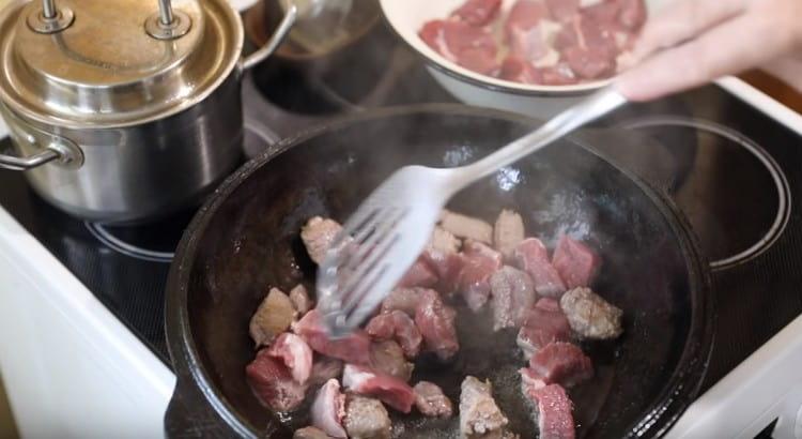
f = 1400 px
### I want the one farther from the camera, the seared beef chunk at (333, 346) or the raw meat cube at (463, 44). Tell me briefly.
The raw meat cube is deeper.

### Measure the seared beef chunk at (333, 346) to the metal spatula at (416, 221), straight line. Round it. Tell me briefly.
About 9cm apart.

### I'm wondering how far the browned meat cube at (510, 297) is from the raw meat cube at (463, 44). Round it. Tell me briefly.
Estimated: 22cm.

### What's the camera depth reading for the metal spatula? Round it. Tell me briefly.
It's roughly 80cm from the lens.

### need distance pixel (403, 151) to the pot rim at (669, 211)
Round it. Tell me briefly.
Around 18cm, point to point.

